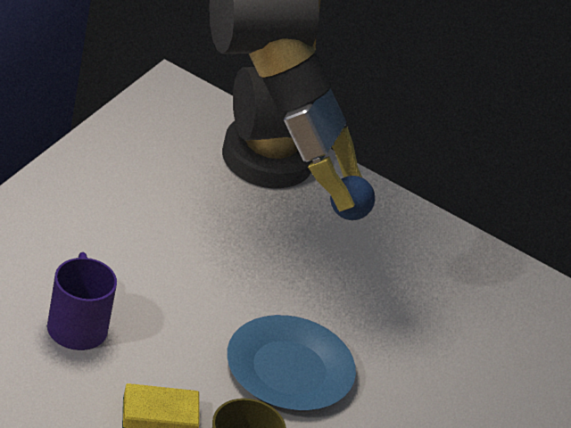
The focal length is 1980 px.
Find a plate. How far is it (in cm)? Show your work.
Location: (291, 362)
Edges: (229, 345), (354, 379)
Size in pixels = √((354 − 229)² + (379 − 345)²) = 130 px
True size ≈ 16.4 cm
Depth = focal length × true size ÷ size in pixels = 1980 × 16.4 ÷ 130 = 249.8 cm
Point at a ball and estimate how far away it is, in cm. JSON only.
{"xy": [359, 198], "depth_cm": 247.2}
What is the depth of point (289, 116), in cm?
241.7
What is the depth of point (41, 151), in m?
3.083
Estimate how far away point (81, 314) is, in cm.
241.7
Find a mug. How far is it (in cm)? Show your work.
Location: (81, 303)
Edges: (73, 348), (89, 258)
Size in pixels = √((89 − 73)² + (348 − 258)²) = 91 px
True size ≈ 11.4 cm
Depth = focal length × true size ÷ size in pixels = 1980 × 11.4 ÷ 91 = 248.0 cm
